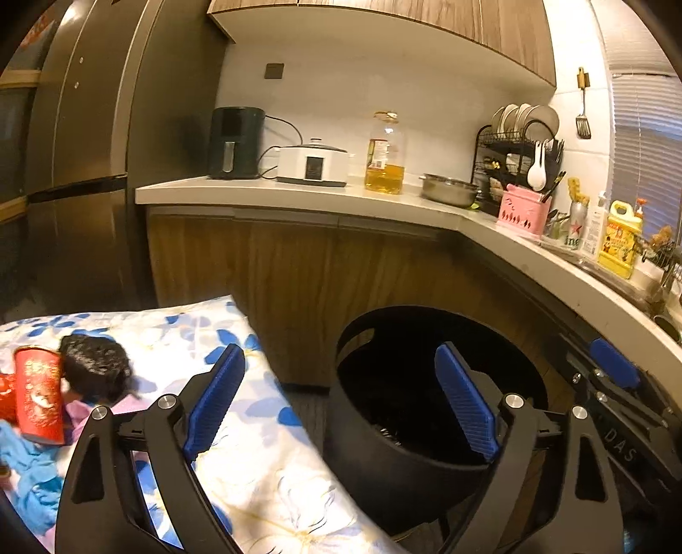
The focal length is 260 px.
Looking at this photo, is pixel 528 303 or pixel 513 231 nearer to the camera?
pixel 528 303

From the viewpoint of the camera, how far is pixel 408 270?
75.8 cm

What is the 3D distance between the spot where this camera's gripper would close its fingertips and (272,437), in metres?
0.15

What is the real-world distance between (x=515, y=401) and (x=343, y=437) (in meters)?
0.16

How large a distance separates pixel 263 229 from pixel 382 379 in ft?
1.70

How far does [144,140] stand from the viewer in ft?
1.85

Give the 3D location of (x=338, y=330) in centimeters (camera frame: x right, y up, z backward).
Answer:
(-0.3, -16.6, -83.2)

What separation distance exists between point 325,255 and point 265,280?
18.9cm

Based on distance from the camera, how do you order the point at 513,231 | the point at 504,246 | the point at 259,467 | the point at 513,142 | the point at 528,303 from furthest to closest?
the point at 513,142, the point at 513,231, the point at 504,246, the point at 528,303, the point at 259,467

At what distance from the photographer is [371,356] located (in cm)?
31.3

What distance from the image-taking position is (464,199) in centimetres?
97.1

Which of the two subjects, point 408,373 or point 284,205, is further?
point 284,205

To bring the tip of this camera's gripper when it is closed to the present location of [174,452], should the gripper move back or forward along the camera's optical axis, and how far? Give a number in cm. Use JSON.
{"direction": "back", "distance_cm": 8.4}

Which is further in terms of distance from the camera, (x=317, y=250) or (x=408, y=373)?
(x=317, y=250)

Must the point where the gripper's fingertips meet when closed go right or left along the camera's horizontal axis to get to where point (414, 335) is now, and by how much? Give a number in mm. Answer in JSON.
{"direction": "right", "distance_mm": 98}

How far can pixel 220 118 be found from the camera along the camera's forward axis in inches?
31.45

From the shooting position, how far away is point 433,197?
1011 mm

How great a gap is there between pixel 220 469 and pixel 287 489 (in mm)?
58

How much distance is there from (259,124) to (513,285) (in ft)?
3.39

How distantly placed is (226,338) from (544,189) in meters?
1.14

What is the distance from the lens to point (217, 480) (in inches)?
5.85

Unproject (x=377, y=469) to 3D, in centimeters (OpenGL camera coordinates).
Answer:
(2.8, -13.9, -15.3)

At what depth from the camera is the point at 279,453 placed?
19.5 centimetres

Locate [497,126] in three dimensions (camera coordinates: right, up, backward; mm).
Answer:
(701, 675, -863)

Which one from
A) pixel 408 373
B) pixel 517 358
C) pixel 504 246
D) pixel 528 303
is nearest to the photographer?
pixel 517 358

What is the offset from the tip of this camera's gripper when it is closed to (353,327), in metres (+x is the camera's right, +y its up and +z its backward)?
(0.015, -0.016, -0.138)

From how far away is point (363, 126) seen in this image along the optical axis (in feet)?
3.48
